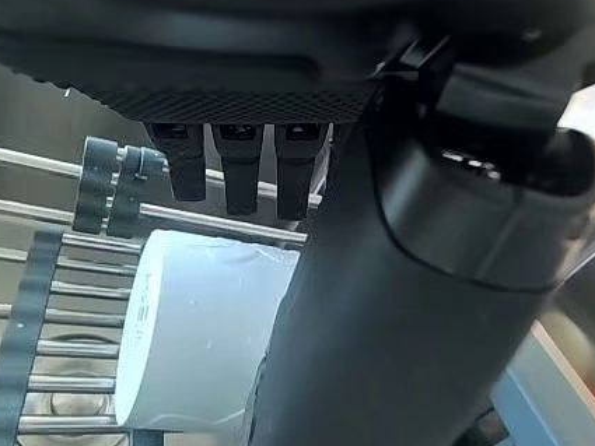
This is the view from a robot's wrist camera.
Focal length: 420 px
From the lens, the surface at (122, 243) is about 23.4 centimetres away.
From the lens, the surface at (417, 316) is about 6.0 centimetres away.
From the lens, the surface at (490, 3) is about 4.7 centimetres away.
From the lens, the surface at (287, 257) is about 16.6 centimetres away.
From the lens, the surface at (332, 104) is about 7.8 centimetres away.
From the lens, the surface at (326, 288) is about 6.7 centimetres away.
